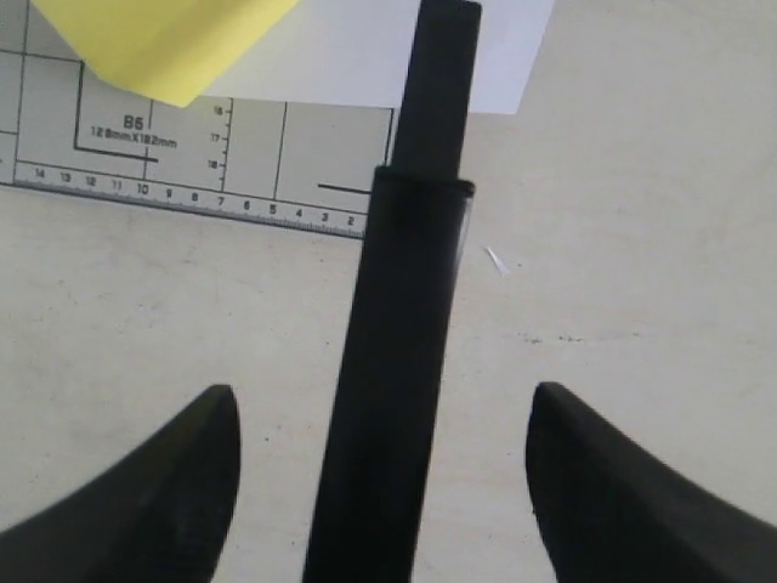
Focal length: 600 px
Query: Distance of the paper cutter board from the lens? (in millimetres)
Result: Roughly 230 millimetres.
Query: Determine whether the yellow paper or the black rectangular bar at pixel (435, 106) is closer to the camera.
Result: The black rectangular bar.
